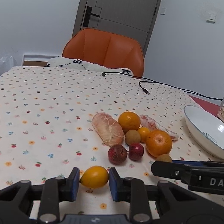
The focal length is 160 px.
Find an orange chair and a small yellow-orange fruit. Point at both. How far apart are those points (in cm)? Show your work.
Orange chair: pixel (105, 49), depth ≈ 86.4 cm
Small yellow-orange fruit: pixel (94, 176), depth ≈ 15.0 cm
Offset in the image plane ≈ 55.0 cm
Depth offset = 86.4 - 15.0 = 71.4 cm
Total distance = √(offset in the image plane² + depth offset²) = √(55.0² + 71.4²) = 90.1 cm
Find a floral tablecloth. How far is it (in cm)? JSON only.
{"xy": [21, 123], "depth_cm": 23.1}
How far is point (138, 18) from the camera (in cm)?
139.1
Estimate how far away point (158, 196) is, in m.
0.090
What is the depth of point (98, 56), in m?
0.876
